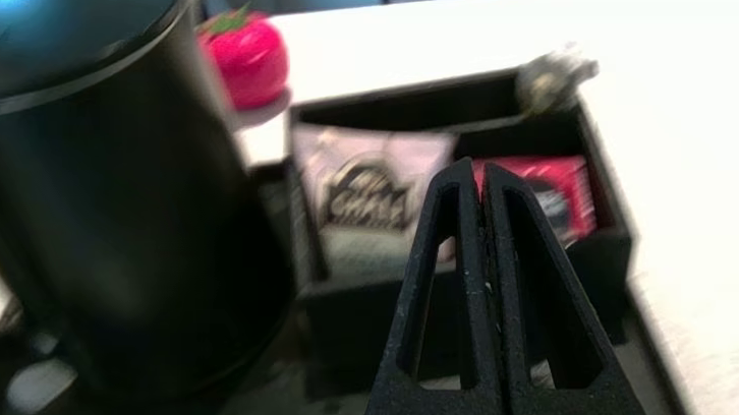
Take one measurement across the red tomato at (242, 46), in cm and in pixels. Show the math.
True span ≈ 7.8 cm
Edges: (223, 14), (274, 100)
Span in the image = √((274 - 223)² + (100 - 14)²) = 100 px
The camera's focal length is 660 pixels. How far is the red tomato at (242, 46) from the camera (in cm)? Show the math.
Depth = focal length × true span / span in the image = 660 × 7.8 / 100 = 51.5 cm
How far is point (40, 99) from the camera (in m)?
0.237
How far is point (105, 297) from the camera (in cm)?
29.6
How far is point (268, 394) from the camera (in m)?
0.341
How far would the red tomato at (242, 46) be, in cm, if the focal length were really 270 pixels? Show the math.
Depth = focal length × true span / span in the image = 270 × 7.8 / 100 = 21.1 cm
